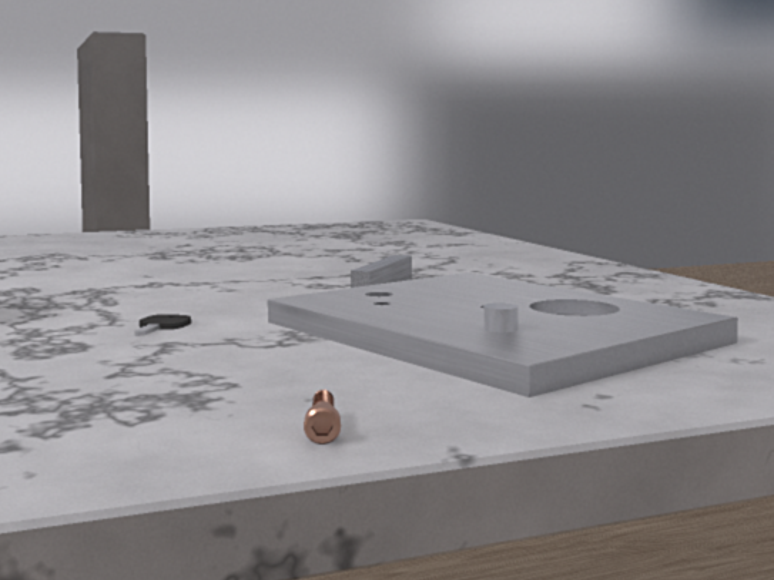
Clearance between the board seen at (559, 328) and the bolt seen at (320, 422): 2.9 inches
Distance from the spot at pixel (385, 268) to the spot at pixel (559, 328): 7.5 inches
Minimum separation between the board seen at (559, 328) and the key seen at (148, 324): 1.6 inches
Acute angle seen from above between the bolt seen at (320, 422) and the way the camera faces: 3°
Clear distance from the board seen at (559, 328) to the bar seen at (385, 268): 0.8 inches
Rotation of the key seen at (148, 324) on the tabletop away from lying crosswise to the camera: 75°
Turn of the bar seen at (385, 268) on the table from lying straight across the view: 69°
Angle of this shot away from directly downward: 80°
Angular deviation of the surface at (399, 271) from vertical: 0°
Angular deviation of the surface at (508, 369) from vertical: 1°
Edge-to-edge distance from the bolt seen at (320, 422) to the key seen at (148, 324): 6.5 inches
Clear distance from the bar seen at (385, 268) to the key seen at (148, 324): 4.4 inches
